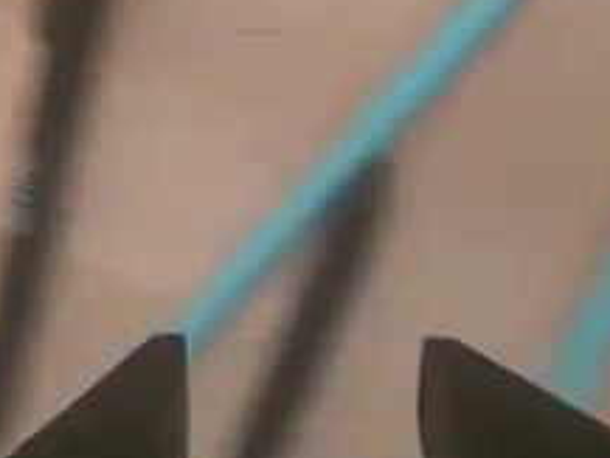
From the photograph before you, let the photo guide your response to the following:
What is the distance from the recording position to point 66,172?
19.2 cm

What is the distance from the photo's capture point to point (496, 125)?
17.0 centimetres

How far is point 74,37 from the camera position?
18.4cm

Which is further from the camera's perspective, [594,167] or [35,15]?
[35,15]

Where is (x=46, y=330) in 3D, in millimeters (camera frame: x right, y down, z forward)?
(-59, 23, 205)

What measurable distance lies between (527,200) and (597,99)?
2.2 centimetres

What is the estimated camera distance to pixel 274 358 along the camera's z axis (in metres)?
0.191

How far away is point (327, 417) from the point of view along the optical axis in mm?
192

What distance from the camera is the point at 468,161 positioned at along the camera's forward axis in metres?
0.172

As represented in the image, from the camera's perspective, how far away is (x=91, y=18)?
0.181m

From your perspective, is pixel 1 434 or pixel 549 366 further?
pixel 1 434

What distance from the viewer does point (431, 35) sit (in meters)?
0.168

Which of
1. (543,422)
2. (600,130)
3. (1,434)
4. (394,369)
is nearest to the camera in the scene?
(543,422)

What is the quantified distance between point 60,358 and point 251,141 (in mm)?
69

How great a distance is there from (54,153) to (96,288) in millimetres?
31

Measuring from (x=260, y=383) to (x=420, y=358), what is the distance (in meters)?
0.104

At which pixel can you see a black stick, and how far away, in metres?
(290, 366), 0.190 metres

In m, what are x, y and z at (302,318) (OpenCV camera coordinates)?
(-0.001, 0.018, 0.187)
